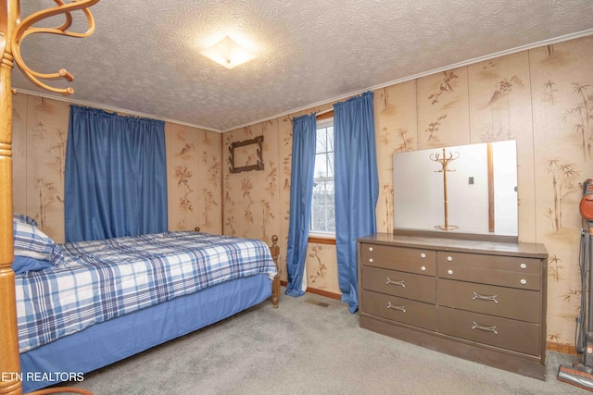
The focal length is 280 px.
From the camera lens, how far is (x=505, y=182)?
2295 mm

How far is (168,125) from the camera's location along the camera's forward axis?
404 cm

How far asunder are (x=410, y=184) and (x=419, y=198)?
0.52 ft

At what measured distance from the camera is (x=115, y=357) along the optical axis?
1.93 m

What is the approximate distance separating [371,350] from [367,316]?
359mm

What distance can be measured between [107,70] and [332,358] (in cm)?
306

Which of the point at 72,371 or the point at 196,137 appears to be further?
the point at 196,137

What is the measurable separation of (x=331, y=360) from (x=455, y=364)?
87 centimetres

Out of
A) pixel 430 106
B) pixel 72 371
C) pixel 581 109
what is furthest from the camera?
pixel 430 106

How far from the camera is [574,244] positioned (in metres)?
2.09

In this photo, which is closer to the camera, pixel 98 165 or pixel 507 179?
pixel 507 179

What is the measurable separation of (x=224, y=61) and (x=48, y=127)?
235 cm

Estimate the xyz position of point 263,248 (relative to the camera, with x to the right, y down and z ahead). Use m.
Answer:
(-0.35, 0.54, 2.97)

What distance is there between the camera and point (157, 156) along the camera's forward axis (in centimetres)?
386

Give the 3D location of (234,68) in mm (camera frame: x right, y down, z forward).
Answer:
(-554, -1158, 2521)

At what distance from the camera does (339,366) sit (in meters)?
1.99

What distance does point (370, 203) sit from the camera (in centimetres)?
301

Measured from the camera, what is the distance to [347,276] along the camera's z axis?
3111mm

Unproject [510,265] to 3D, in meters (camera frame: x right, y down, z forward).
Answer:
(1.45, 0.46, 1.90)

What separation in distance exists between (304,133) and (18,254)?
2.81 meters

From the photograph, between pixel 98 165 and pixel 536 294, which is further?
pixel 98 165

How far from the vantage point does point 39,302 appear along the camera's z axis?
5.30 feet

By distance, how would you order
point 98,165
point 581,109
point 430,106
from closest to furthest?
point 581,109 → point 430,106 → point 98,165
